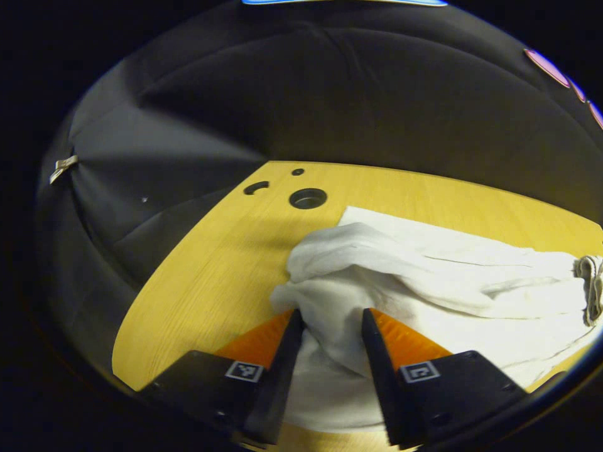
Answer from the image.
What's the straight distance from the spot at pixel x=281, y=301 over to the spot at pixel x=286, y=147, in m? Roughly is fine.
0.31 metres
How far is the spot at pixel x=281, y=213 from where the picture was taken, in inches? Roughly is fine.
11 inches
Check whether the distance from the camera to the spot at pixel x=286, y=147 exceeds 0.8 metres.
no
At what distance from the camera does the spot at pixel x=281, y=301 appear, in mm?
155 millimetres
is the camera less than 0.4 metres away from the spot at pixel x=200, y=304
yes
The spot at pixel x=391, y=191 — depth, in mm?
280 millimetres
